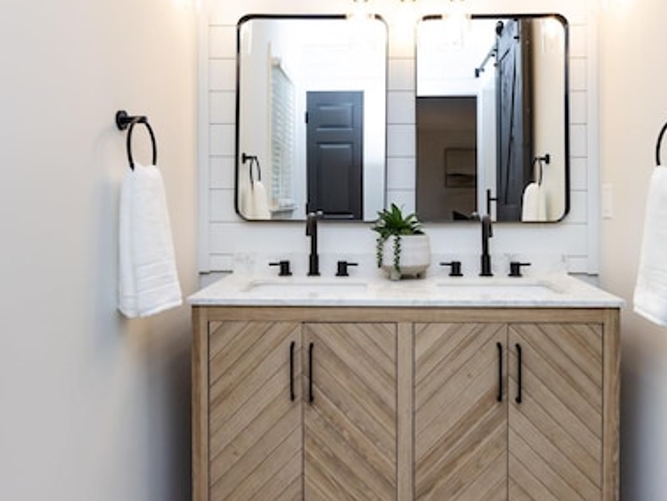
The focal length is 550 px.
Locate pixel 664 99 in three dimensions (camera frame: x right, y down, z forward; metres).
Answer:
(1.03, -0.47, 1.62)

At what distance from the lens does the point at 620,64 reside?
1.96 m

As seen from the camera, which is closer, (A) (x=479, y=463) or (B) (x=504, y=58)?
(A) (x=479, y=463)

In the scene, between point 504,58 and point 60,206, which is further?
point 504,58

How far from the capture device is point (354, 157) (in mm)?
2278

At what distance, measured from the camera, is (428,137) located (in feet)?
7.43

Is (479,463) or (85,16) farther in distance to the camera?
(479,463)

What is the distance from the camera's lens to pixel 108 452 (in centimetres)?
156

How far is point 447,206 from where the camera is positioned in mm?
2271

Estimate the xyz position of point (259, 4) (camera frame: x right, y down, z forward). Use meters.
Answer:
(-0.31, -1.04, 2.25)

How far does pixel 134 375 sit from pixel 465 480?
107cm

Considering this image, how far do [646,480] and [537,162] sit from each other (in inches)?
47.5

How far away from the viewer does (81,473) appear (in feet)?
4.64

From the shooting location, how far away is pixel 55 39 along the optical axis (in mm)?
1240

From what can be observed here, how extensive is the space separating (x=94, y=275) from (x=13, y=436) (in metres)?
0.43

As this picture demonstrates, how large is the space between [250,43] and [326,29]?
324mm

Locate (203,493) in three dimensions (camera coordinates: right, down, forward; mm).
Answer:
(-404, 759, 1823)

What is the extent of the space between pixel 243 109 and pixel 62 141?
1089 millimetres

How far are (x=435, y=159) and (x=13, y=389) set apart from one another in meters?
1.68

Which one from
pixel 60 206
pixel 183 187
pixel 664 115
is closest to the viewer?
pixel 60 206

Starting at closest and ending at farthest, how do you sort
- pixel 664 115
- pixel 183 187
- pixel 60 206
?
pixel 60 206 → pixel 664 115 → pixel 183 187

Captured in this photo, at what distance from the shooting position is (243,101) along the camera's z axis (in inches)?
90.1

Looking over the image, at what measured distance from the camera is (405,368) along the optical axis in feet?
5.78
